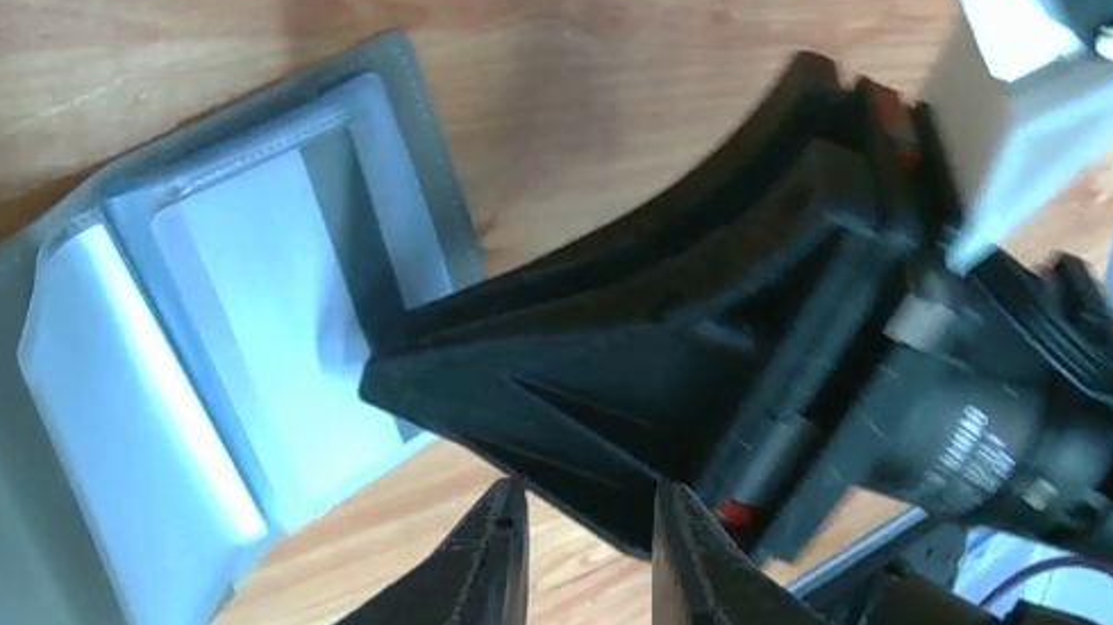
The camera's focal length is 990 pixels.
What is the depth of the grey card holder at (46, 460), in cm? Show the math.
Physical span ≈ 9.3 cm
Edge pixels: (32, 224), (260, 555)
Span in the image = sqrt((260 - 32)^2 + (555 - 224)^2) = 402 px
Depth = focal length * physical span / span in the image = 990 * 9.3 / 402 = 22.9 cm
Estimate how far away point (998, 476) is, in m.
0.203
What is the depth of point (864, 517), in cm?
51.2
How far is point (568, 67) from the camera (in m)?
0.273
